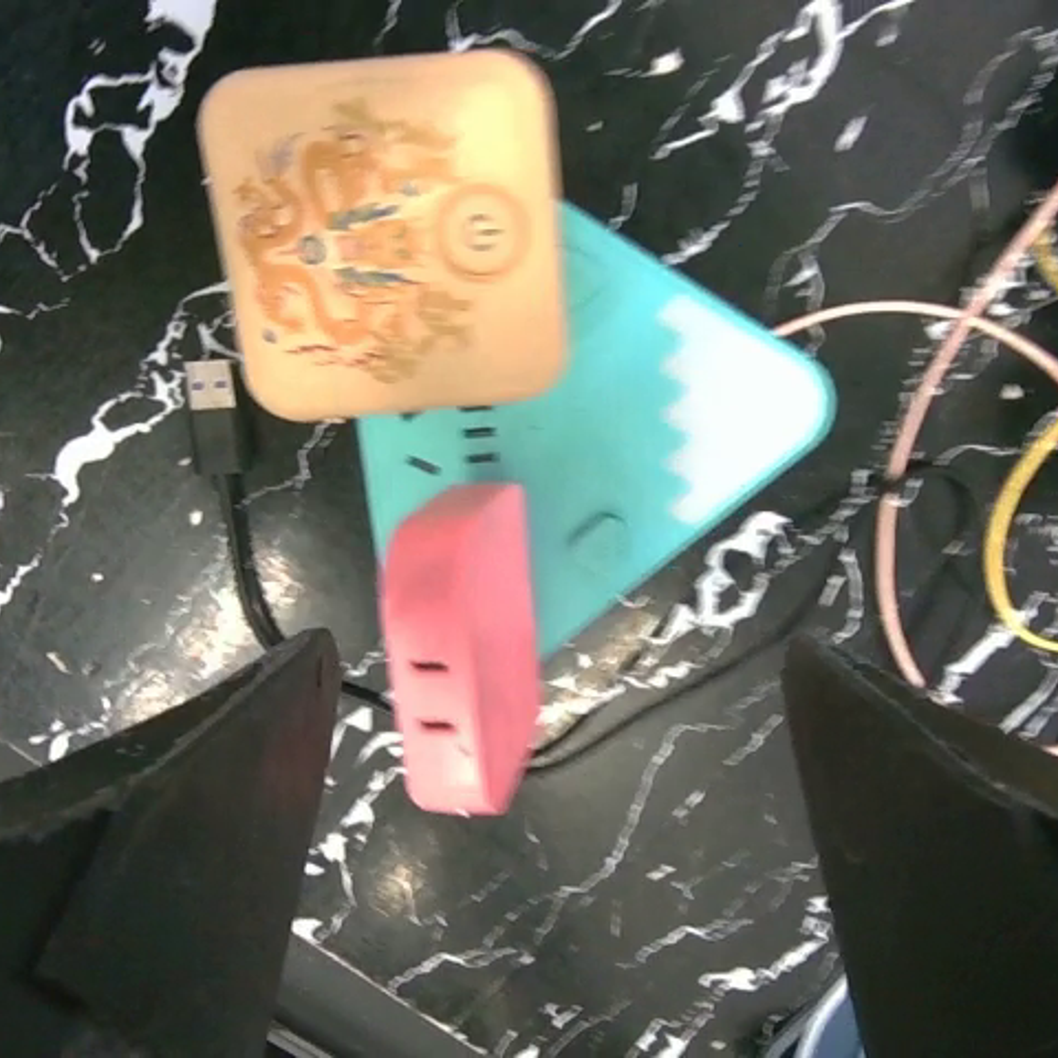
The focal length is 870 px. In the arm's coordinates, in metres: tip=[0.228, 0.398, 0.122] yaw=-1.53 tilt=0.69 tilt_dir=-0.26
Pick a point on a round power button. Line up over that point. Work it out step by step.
Round power button: pixel (481, 219)
Where the gripper would land: (515, 585)
Offset right in the picture ≈ -0.010 m
Offset up in the picture ≈ 0.071 m
Picture right, in the arm's axes = (cos(yaw), sin(yaw)) = (cos(-1.53), sin(-1.53)) = (0.041, -0.999)
Picture up, in the arm's axes = (-sin(yaw), cos(yaw)) = (0.999, 0.041)
Move = offset right × picture right + offset up × picture up = -0.010 × (0.041, -0.999) + 0.071 × (0.999, 0.041) = (0.071, 0.013) m
Goal = tip + move = (0.228, 0.398) + (0.071, 0.013) = (0.299, 0.411) m
Distance to move = √(0.071² + 0.013²) = 0.072 m
Lined up to begin with (within 0.02 m)? 0.072 ≥ 0.02, so no
